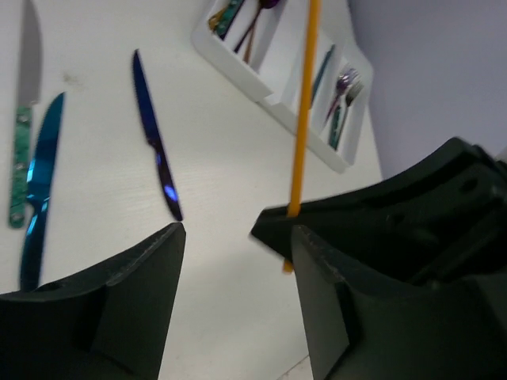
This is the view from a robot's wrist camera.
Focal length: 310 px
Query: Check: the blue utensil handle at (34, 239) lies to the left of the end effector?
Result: yes
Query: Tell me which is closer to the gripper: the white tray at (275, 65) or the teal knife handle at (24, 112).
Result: the teal knife handle
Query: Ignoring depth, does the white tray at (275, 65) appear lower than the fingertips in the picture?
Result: no
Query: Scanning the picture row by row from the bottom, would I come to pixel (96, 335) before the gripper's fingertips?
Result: yes
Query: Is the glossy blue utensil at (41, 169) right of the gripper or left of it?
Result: left
